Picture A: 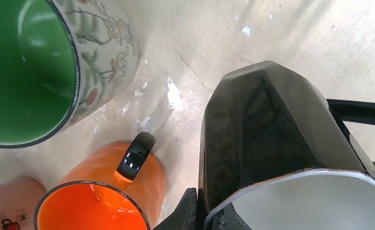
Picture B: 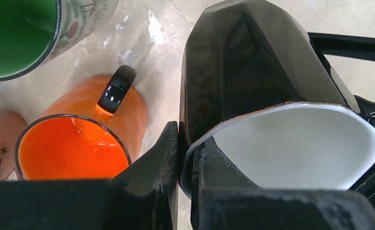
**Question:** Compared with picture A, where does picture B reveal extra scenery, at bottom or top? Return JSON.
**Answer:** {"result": "bottom"}

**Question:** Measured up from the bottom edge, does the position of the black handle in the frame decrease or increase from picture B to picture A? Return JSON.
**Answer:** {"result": "decrease"}

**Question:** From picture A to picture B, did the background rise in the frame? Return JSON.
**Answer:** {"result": "yes"}

